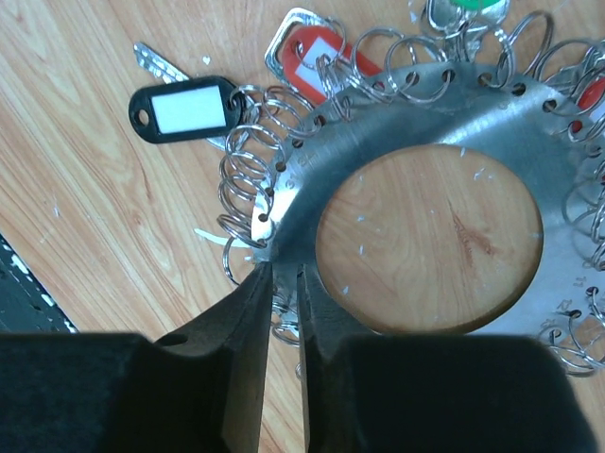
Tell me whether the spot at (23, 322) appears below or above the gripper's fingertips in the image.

Below.

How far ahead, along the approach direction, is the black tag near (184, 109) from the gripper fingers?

1.7 in.

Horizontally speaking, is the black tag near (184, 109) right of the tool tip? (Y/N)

N.

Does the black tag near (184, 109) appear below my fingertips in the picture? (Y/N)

N.

